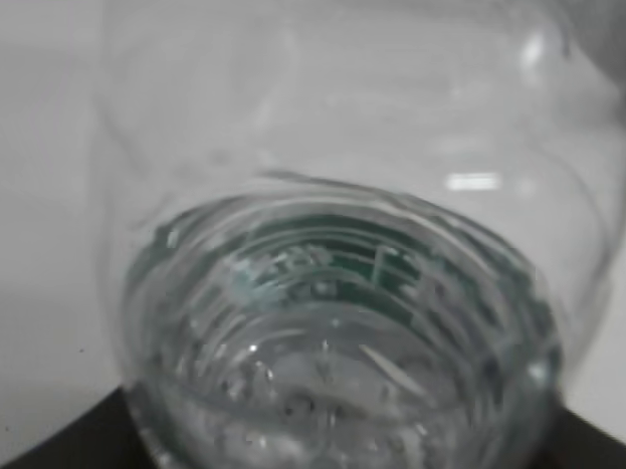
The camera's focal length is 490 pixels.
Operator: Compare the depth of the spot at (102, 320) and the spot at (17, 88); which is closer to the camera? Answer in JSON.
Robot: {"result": "spot at (102, 320)"}
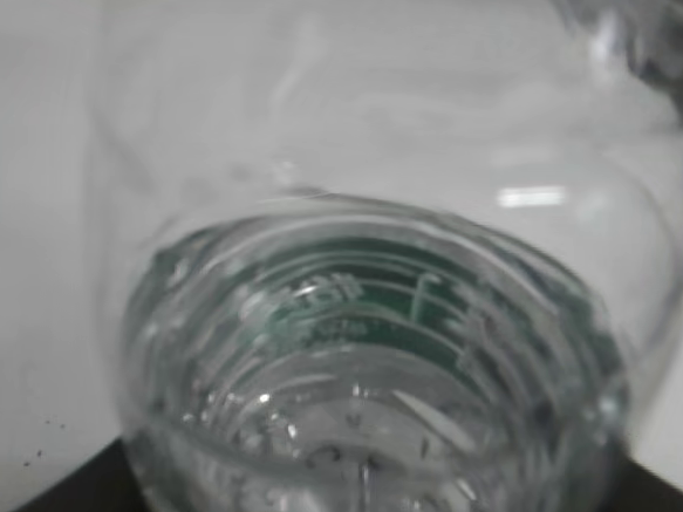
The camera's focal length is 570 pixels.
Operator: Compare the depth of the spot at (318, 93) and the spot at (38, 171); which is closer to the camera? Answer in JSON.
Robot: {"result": "spot at (38, 171)"}
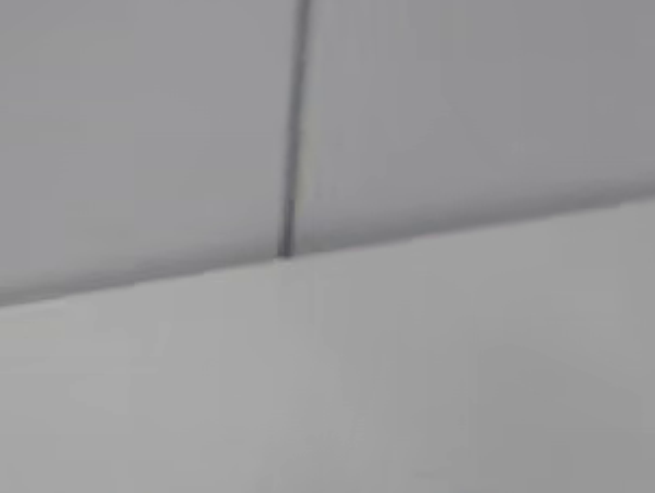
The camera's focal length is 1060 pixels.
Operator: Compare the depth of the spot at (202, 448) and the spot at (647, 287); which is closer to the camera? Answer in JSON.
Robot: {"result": "spot at (202, 448)"}
